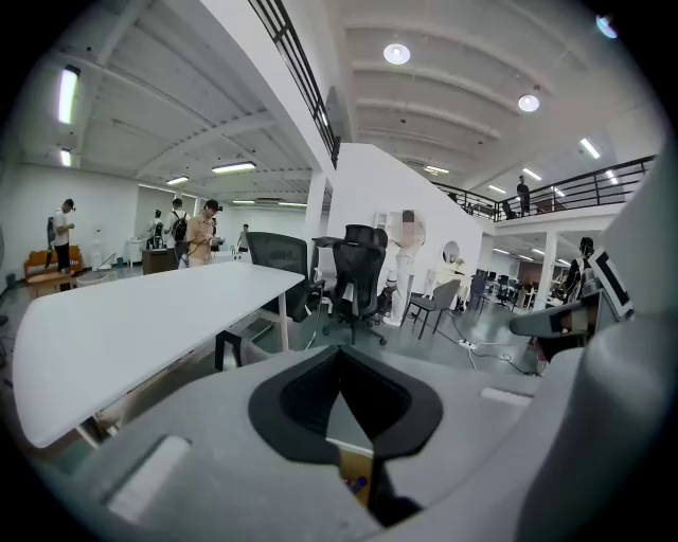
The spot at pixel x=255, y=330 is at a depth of 154.3 centimetres.
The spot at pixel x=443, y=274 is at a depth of 343.9 centimetres.
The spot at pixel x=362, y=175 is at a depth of 364.0 centimetres.
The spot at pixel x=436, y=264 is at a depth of 364.9 centimetres.
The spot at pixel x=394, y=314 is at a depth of 213.7 centimetres.
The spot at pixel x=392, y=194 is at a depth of 358.4 centimetres.
